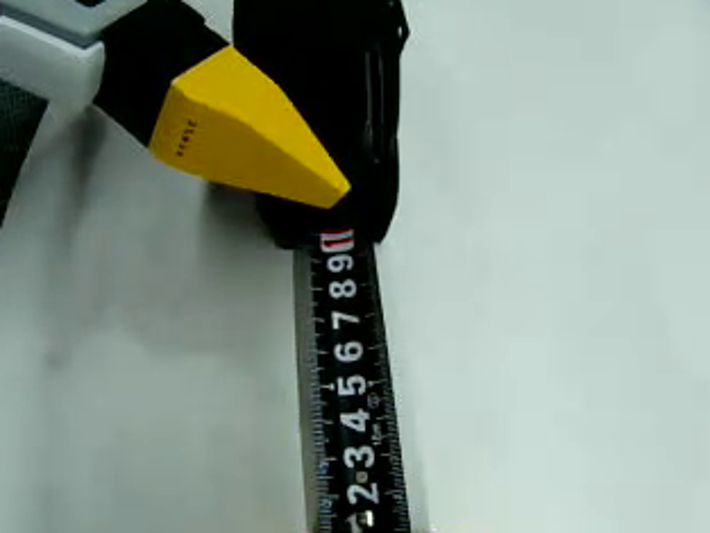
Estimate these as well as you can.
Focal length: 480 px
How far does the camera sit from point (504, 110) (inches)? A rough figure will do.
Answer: 8 inches
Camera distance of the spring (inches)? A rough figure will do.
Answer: I can't tell, because I don't see any spring.
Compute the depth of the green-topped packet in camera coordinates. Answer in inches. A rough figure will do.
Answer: No green-topped packet in view, so I can't say.
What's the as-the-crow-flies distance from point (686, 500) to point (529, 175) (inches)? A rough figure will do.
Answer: 5 inches
